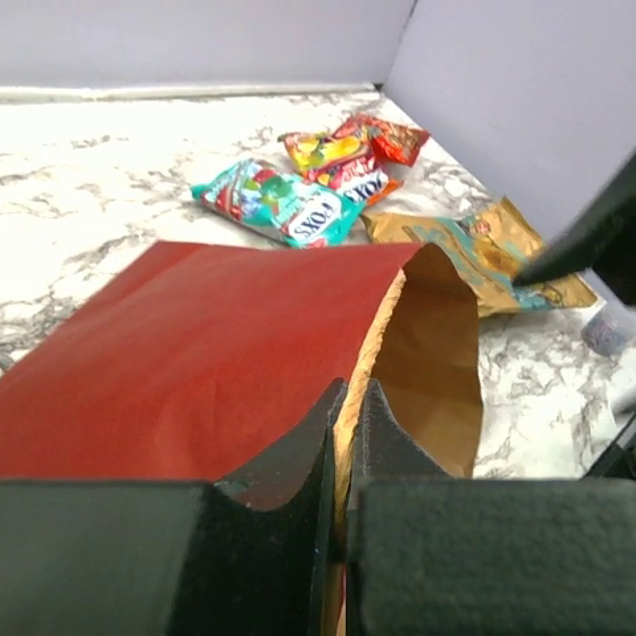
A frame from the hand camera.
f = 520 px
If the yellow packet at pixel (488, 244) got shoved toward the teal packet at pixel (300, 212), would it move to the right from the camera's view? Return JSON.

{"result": "no"}

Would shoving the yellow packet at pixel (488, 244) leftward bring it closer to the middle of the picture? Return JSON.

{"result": "yes"}

